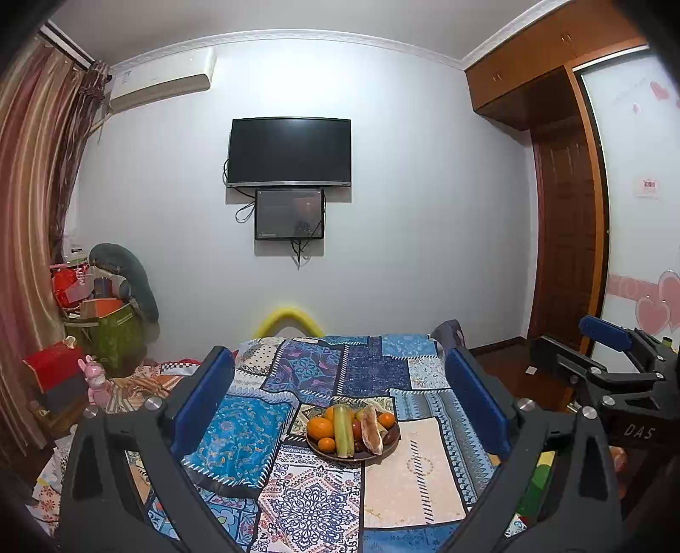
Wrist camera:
depth of the television at pixel (290,152) Answer: ~138 centimetres
Seen from the camera, which is farther off, the green corn cob at pixel (342,431) or the patchwork quilt at pixel (315,498)? Answer: The green corn cob
How far is the green corn cob at pixel (342,431) from the pale long fruit at pixel (371,429)? Answer: ~5 centimetres
